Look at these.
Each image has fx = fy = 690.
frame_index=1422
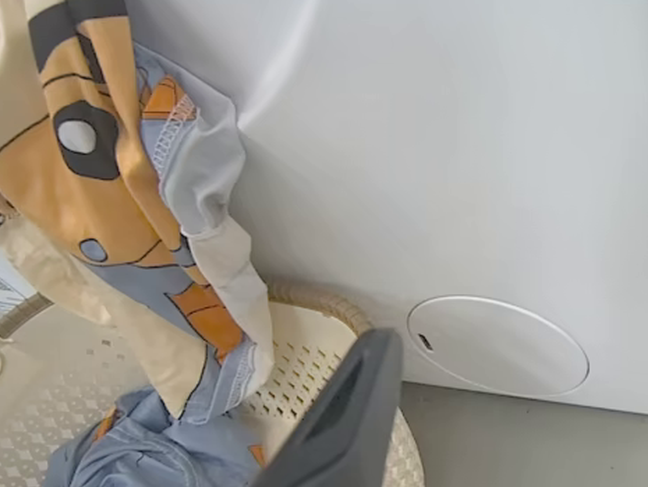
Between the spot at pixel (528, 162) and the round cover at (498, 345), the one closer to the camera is the spot at pixel (528, 162).
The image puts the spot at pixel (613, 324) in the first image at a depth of 313 mm.
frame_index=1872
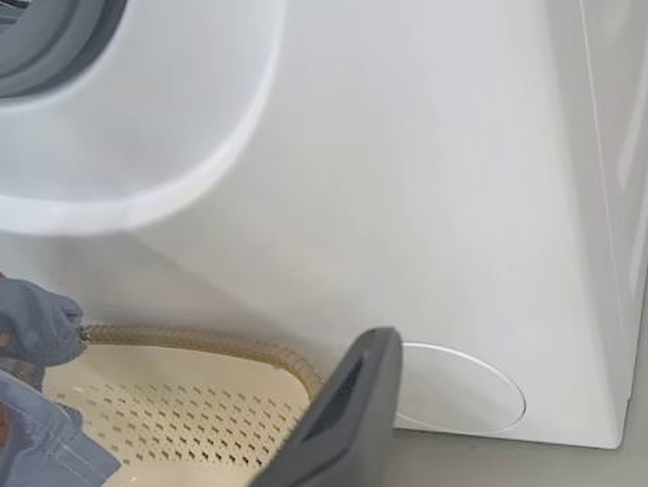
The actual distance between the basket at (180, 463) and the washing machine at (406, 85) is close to 407 mm.
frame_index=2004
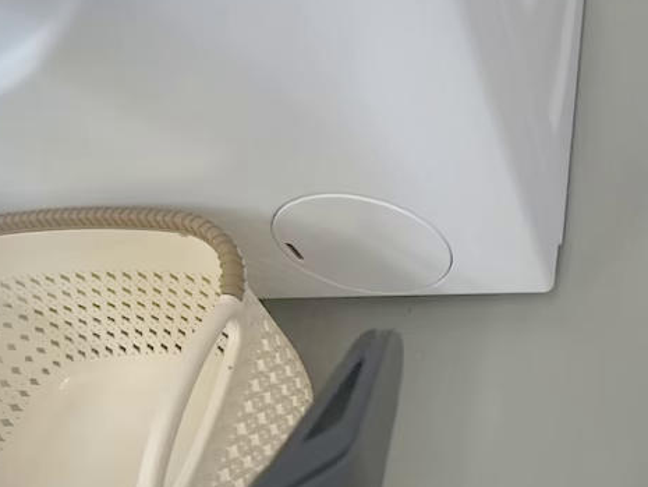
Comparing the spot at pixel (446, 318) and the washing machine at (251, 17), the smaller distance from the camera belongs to the washing machine at (251, 17).
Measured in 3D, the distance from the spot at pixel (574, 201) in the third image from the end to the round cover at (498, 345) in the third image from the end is 139 mm.
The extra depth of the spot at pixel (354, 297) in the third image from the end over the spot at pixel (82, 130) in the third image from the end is 75 mm.
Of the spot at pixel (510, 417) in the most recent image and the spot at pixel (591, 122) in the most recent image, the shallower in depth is the spot at pixel (510, 417) in the most recent image.
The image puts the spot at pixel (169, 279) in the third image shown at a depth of 466 mm.
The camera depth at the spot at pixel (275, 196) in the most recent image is 391 mm.
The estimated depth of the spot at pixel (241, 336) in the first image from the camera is 433 mm.
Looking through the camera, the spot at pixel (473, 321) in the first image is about 364 mm away.
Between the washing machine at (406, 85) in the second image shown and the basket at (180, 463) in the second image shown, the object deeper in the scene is the basket.
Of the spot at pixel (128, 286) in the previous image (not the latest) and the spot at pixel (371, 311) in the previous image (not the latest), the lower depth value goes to the spot at pixel (371, 311) in the previous image (not the latest).
